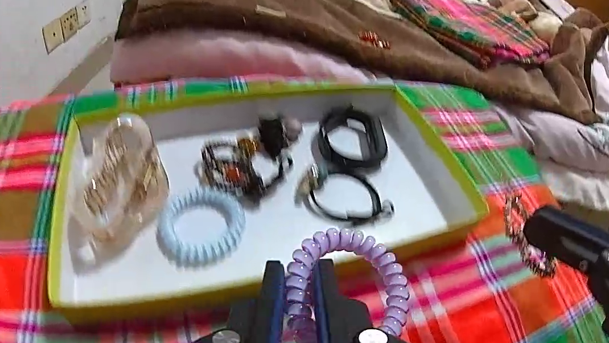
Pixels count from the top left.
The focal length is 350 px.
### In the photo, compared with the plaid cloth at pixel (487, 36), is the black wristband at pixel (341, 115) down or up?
down

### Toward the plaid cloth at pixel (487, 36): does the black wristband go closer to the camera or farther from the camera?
farther

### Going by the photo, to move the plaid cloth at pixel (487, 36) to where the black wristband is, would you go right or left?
left

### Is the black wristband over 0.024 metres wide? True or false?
true

